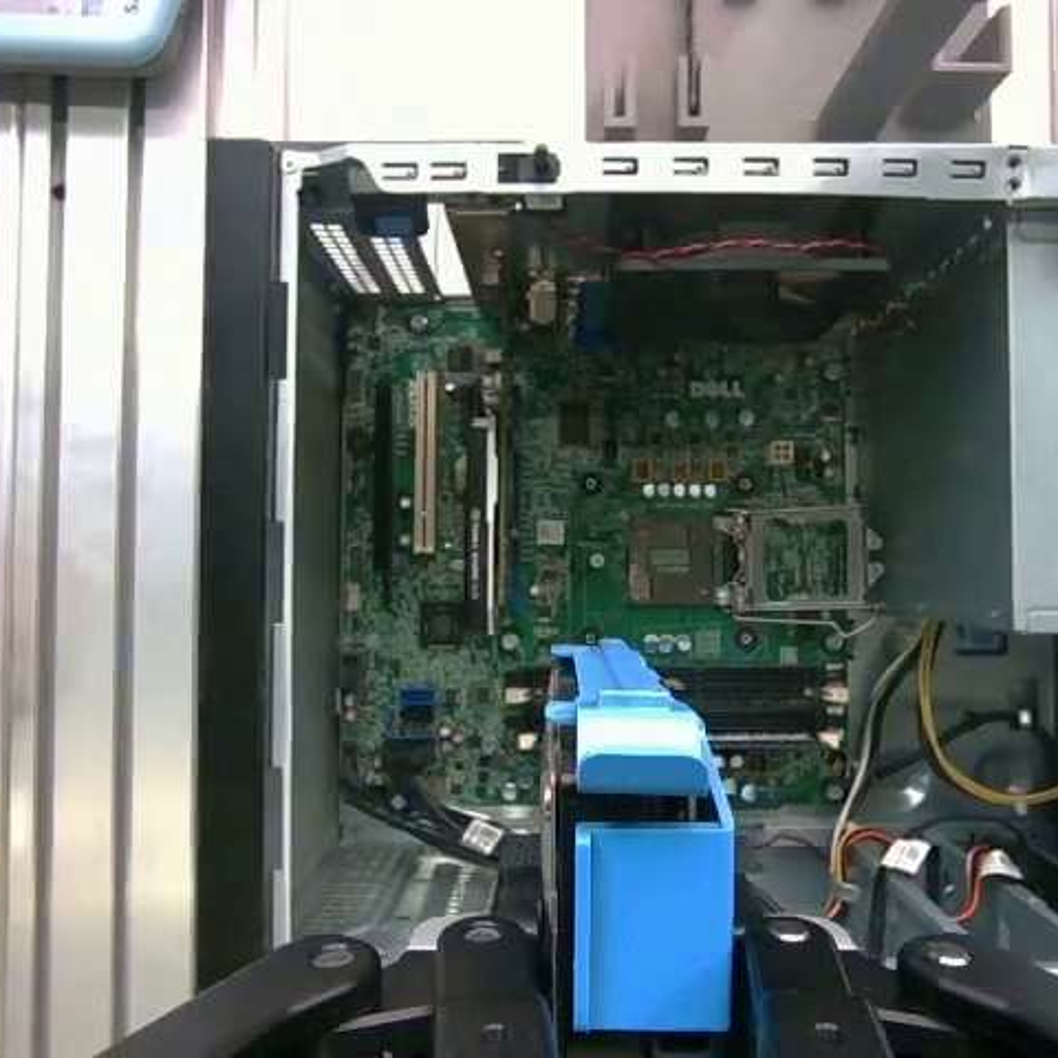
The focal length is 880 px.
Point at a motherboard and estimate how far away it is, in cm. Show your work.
Location: (552, 490)
Edges: (344, 550), (864, 558)
Apparent span = sqrt((864 - 344)^2 + (558 - 550)^2) = 520 px
Real span ≈ 24.4 cm
Depth = focal length * real span / apparent span = 880 * 24.4 / 520 = 41.3 cm
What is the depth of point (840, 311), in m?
0.34
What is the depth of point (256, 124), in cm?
45.0
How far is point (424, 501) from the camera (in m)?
0.41
